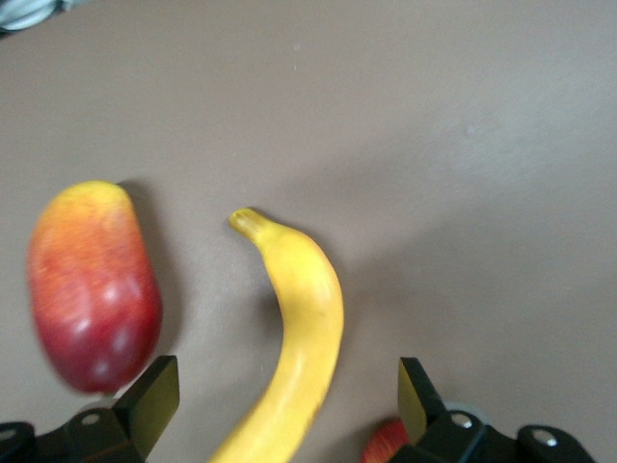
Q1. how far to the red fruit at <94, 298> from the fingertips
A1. approx. 109 mm

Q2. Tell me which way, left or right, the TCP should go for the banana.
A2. left

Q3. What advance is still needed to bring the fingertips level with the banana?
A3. approx. 37 mm

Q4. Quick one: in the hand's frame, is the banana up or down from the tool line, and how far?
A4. down: 51 mm

